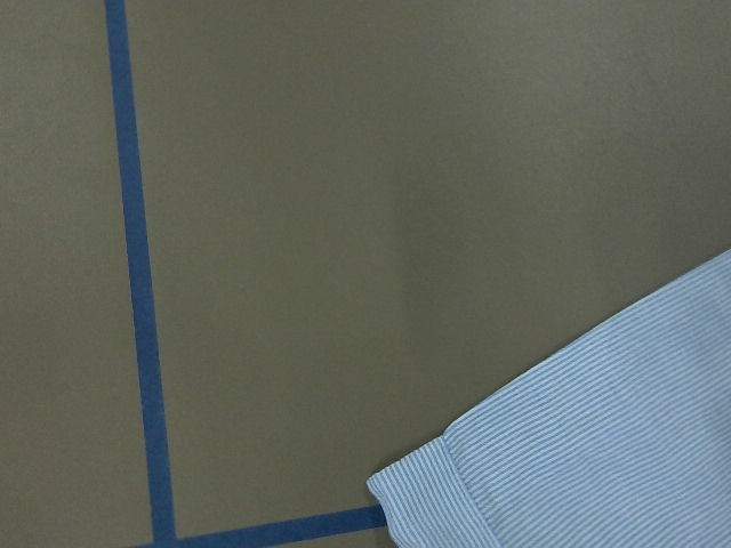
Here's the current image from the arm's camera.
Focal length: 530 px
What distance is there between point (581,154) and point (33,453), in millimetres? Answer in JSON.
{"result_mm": 304}
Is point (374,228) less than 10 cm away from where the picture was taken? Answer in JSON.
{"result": false}
